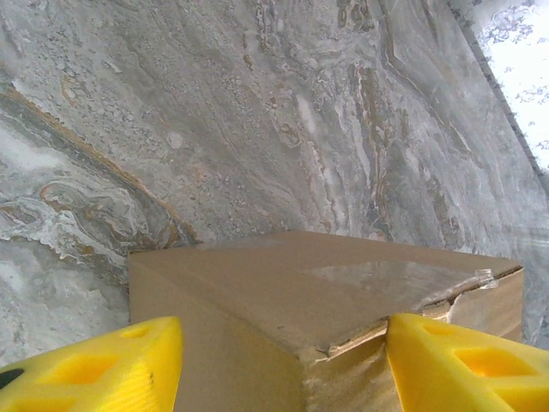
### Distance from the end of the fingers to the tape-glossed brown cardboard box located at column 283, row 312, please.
About 1.3 cm.

